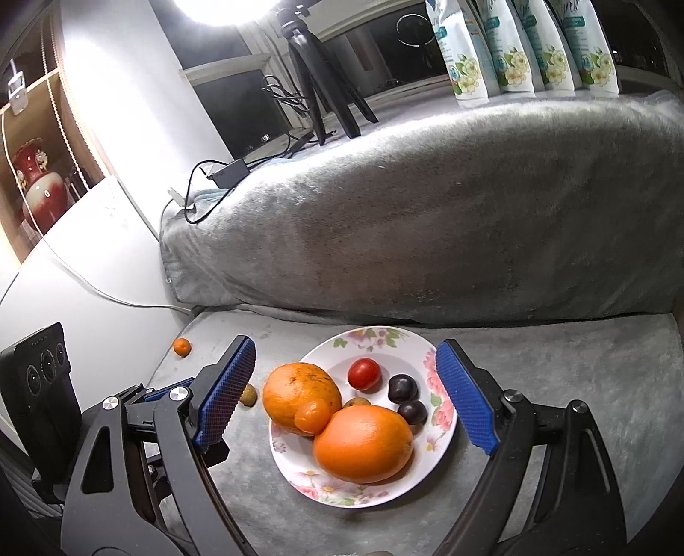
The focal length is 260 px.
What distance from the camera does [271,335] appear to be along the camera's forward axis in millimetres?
375

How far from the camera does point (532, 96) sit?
0.621 feet

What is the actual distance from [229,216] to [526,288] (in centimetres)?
32.4

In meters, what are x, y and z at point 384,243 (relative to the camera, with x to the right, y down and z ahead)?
(0.034, -0.022, 0.220)

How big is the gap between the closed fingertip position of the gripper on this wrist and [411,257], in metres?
0.115

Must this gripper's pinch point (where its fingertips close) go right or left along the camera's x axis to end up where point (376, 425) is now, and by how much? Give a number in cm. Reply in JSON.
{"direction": "right", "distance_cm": 2.1}

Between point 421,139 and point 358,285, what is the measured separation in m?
0.154

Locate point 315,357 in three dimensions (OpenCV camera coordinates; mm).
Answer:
(-30, 95, 274)

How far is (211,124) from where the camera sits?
58.1 centimetres

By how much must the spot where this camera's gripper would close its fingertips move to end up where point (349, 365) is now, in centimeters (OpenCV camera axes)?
(0.5, 6.3, 13.3)

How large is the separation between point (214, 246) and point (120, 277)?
0.301m

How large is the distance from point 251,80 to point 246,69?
2.36 inches

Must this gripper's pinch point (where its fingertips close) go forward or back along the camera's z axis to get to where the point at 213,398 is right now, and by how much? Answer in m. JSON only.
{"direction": "back", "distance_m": 0.059}

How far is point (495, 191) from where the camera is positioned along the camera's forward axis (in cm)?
15.4

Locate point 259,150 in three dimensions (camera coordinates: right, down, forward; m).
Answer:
(-0.296, -0.419, 0.825)

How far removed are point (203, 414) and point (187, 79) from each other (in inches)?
32.11

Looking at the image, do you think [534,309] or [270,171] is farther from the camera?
[270,171]

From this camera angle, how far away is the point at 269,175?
251mm

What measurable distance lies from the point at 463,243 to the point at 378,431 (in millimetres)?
152

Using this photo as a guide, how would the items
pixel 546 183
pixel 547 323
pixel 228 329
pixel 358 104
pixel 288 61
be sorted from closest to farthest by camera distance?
pixel 546 183 < pixel 547 323 < pixel 358 104 < pixel 228 329 < pixel 288 61

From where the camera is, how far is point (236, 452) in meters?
0.236

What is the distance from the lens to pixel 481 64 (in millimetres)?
203

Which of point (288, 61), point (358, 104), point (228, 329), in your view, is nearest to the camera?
point (358, 104)

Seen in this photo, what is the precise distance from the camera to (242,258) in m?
0.325

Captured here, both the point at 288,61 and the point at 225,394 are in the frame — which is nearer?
the point at 225,394

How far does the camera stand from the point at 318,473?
176 mm
